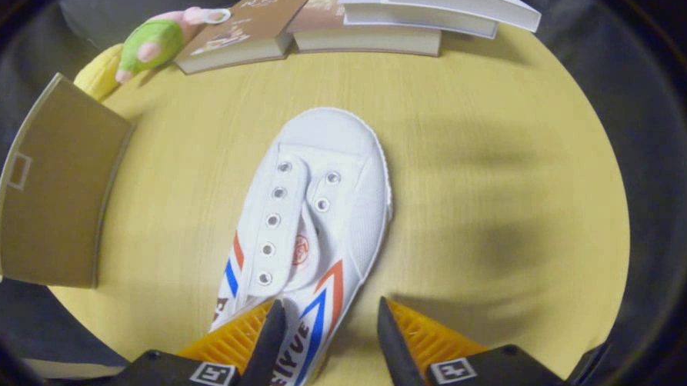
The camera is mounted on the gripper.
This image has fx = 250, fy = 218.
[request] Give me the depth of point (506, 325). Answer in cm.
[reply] By my estimate, point (506, 325) is 13.7 centimeters from the camera.
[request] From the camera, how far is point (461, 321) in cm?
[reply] Seen from the camera, point (461, 321) lies at a depth of 14.5 centimeters.
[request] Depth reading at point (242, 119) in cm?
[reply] Looking through the camera, point (242, 119) is about 23.1 centimeters away.
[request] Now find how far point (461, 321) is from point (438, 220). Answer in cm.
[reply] Between point (438, 220) and point (461, 321), the distance is 8.8 centimeters.
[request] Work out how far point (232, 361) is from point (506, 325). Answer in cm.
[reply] The Euclidean distance from point (232, 361) to point (506, 325) measures 18.7 centimeters.
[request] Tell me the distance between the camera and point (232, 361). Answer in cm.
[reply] Point (232, 361) is at a depth of 7.2 centimeters.
